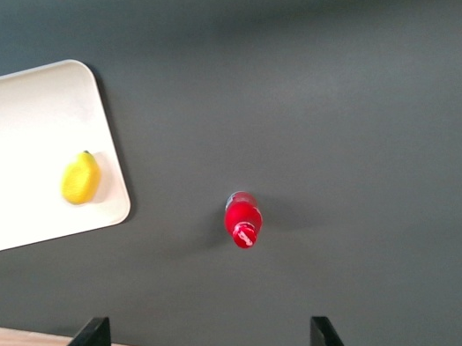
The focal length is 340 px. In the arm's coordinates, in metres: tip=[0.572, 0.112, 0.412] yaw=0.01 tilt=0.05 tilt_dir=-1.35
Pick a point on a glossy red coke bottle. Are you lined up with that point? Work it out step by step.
Glossy red coke bottle: at (242, 215)
Going straight down, the gripper lands at: (221, 195)
Offset right in the picture ≈ 0.029 m
Offset up in the picture ≈ -0.006 m
Picture right, in the arm's axes = (cos(yaw), sin(yaw)) = (cos(0.01), sin(0.01)) = (1.000, 0.010)
Picture up, in the arm's axes = (-sin(yaw), cos(yaw)) = (-0.010, 1.000)
Move = offset right × picture right + offset up × picture up = 0.029 × (1.000, 0.010) + (-0.006) × (-0.010, 1.000) = (0.029, -0.006) m
Target = tip + move = (0.572, 0.112) + (0.029, -0.006) = (0.601, 0.106) m
Length of the move = √(0.029² + (-0.006)²) = 0.030 m
Lined up (within 0.02 m)? 0.030 ≥ 0.02, so no
